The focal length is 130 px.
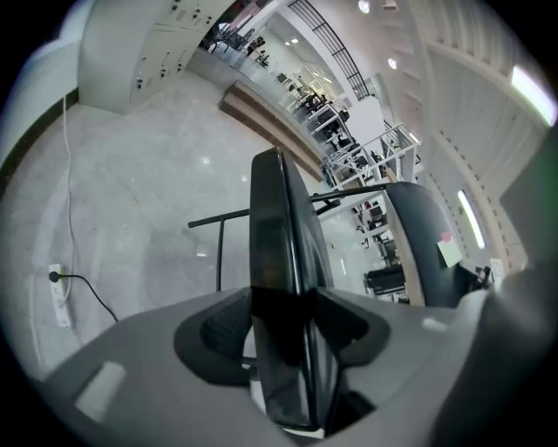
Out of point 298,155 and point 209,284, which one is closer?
point 209,284

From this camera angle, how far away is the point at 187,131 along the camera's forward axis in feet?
2.077

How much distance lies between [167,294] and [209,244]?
270 mm

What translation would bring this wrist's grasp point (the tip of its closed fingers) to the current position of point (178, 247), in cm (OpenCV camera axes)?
(-42.9, 4.0, 33.9)

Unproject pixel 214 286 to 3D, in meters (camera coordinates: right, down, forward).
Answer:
(-0.292, 0.268, 0.498)

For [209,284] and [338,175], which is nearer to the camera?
[209,284]

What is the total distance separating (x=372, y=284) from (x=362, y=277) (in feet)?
1.221

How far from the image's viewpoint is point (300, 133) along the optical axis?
1821mm

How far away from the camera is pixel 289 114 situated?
64.01 inches

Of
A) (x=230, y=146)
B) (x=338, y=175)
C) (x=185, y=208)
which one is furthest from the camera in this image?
(x=338, y=175)

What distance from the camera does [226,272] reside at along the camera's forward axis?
0.561 metres

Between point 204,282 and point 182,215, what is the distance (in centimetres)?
30.8

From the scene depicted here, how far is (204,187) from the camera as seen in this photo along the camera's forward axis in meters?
0.631

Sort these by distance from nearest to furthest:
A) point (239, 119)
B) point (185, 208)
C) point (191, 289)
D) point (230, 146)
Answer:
point (191, 289)
point (185, 208)
point (230, 146)
point (239, 119)

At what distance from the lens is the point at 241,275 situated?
61.5cm

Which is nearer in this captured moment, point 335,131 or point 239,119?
point 239,119

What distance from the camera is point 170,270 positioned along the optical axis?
398mm

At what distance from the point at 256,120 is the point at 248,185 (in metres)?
0.858

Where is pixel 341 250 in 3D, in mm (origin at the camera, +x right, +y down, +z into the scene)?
(838, 364, 1759)

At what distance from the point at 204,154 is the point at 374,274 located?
311.5 cm

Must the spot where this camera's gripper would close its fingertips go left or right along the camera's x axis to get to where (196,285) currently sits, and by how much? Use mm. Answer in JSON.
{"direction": "left", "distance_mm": 353}

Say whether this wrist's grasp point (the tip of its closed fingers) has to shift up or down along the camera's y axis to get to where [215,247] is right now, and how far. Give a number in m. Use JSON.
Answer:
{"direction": "down", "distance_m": 0.054}

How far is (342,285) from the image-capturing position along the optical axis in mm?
1414

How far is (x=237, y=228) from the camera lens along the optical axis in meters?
0.697

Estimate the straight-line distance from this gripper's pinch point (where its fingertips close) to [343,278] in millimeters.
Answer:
1691

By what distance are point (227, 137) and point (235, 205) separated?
62.8 centimetres

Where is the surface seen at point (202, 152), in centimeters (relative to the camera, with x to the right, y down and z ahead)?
(-49.2, -44.8, 68.4)
